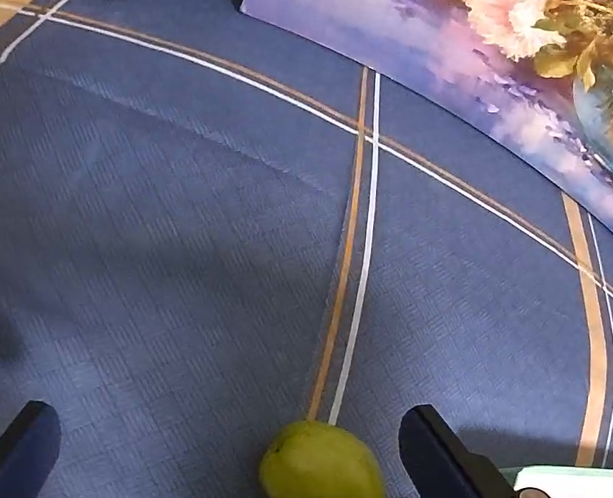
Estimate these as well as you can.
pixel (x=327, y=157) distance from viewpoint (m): 0.222
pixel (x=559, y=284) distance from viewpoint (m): 0.272
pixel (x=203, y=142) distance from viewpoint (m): 0.195
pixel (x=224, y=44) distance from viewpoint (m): 0.231
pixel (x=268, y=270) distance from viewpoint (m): 0.182
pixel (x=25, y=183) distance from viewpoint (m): 0.151
